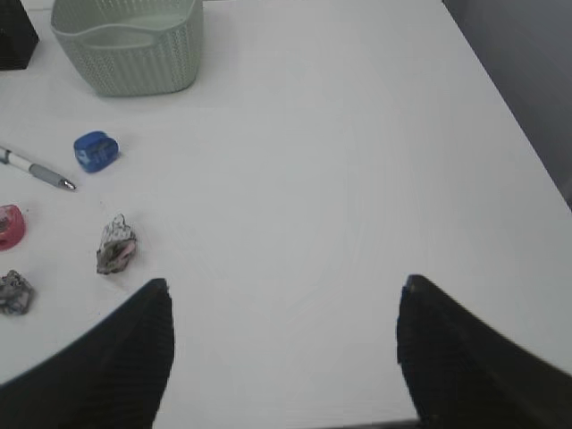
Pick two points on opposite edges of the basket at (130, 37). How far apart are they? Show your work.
Real size ≈ 14.5 cm
Opposite edges: (62, 48), (201, 48)
Apparent size = 201 − 62 = 139 px
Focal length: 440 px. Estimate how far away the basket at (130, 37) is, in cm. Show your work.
Distance from the camera = focal length × real size / apparent size = 440 × 14.5 / 139 = 45.9 cm
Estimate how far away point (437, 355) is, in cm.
9.4
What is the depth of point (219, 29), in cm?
61.5
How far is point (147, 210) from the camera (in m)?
0.419
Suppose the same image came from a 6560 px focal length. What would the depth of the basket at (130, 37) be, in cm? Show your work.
Distance from the camera = focal length × real size / apparent size = 6560 × 14.5 / 139 = 684.3 cm
